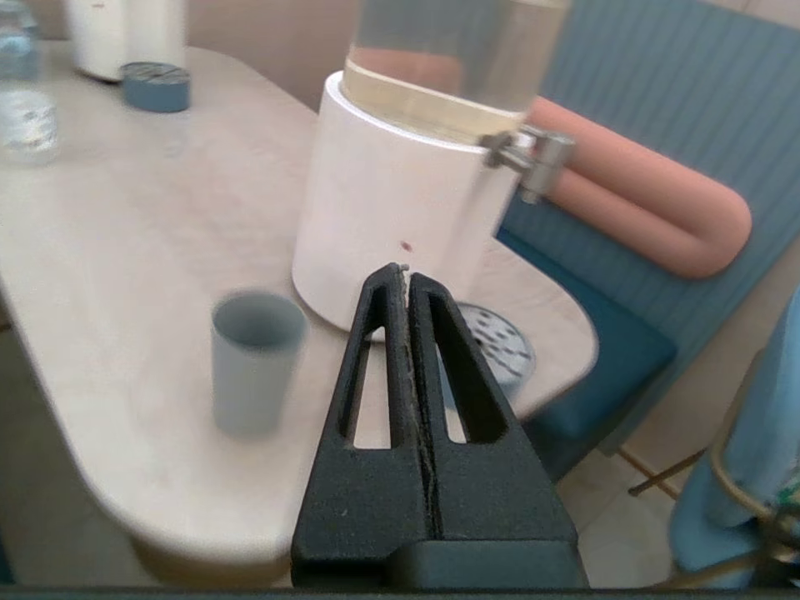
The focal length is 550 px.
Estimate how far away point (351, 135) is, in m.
0.505
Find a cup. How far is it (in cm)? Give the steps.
Pixel: (257, 362)
Edges: (212, 365), (295, 365)
Apparent size = 295 - 212 = 83 px
True size ~ 6.8 cm
Depth = focal length * true size / apparent size = 550 * 6.8 / 83 = 45.1 cm
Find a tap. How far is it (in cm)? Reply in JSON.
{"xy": [532, 159], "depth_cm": 47.8}
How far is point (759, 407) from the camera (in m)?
0.809
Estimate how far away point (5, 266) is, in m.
0.623
